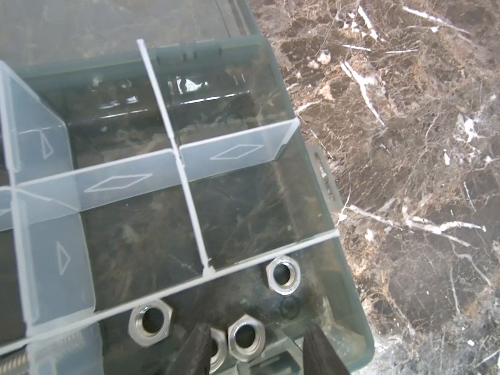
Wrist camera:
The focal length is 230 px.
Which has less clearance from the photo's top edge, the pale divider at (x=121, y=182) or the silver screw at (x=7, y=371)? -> the pale divider
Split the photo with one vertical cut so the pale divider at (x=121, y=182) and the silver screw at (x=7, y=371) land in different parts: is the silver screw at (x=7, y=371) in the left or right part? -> left
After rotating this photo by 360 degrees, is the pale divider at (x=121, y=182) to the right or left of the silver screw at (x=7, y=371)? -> right
